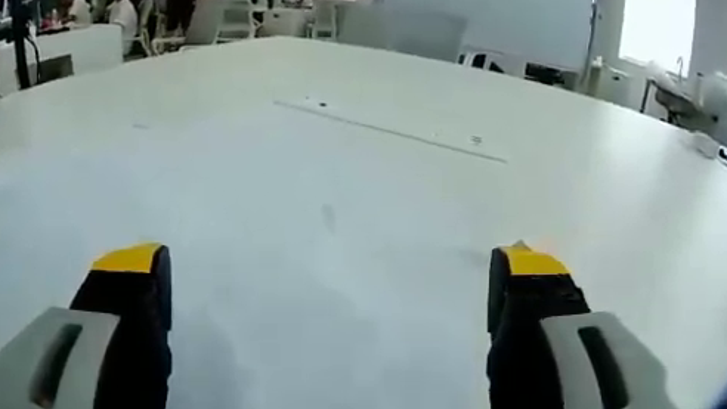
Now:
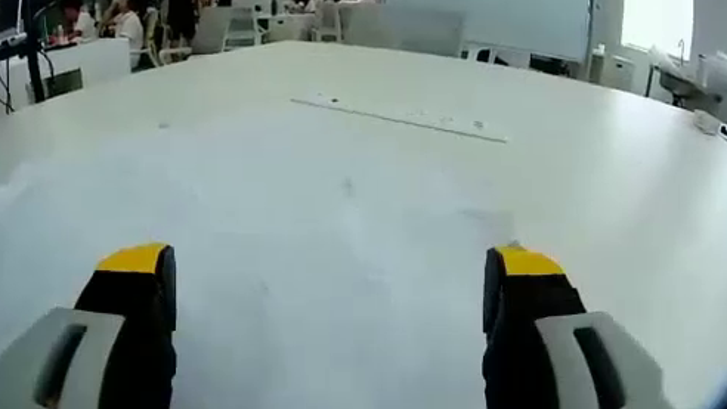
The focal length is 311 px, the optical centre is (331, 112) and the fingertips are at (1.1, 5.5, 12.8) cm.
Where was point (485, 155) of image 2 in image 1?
[481, 175]
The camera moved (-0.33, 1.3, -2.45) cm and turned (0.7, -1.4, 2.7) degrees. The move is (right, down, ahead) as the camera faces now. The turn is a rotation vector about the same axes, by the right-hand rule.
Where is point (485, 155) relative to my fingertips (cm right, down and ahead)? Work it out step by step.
Same point in image 1: (481, 175)
Lens distortion: too large to triangulate
Depth by eye ≈ 29.5 cm
Right of the camera ≈ 16.2 cm
Down from the camera ≈ 4.6 cm
Offset = (right, down, depth) - fingertips = (16.2, 4.6, 29.5) - (1.1, 5.5, 12.8) = (15.1, -0.9, 16.7) cm
Between the fingers? no
